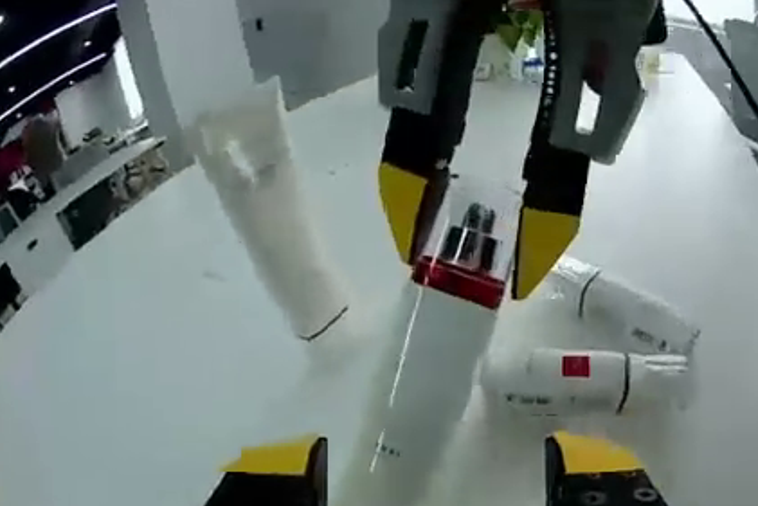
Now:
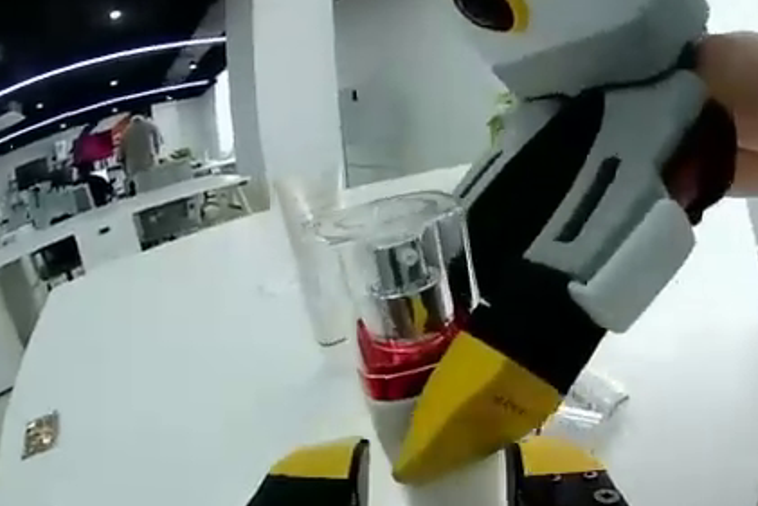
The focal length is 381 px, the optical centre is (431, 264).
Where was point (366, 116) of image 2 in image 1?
[274, 42]
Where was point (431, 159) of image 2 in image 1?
[350, 73]
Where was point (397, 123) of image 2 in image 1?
[308, 43]
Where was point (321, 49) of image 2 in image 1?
out of view
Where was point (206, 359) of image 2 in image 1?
[169, 387]
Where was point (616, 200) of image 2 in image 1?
moved
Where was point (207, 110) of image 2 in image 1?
[111, 82]
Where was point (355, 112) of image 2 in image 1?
[262, 41]
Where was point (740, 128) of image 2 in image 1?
moved
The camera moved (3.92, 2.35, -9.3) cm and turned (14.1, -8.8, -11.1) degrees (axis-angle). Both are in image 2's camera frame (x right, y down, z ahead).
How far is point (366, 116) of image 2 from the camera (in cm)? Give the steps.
In image 1: (274, 42)
Lens distortion: too large to triangulate
Estimated depth ≈ 338.4 cm
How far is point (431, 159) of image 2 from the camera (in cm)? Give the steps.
In image 1: (350, 73)
Lens distortion: too large to triangulate
Estimated depth ≈ 308.1 cm
